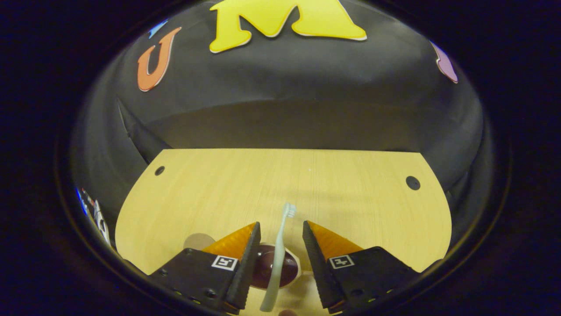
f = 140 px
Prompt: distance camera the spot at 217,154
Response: I'd say 42.0 cm.

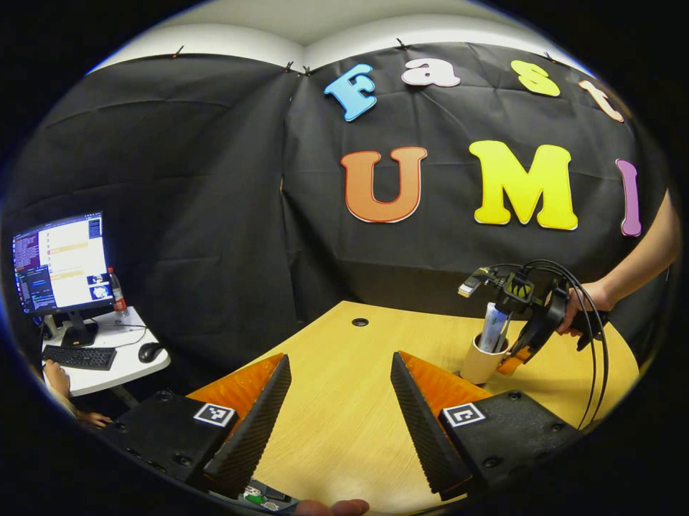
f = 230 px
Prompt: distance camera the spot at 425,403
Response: I'd say 8.0 cm.

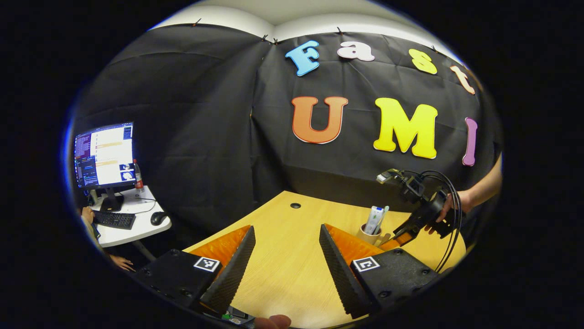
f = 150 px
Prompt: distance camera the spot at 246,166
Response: I'd say 84.6 cm.

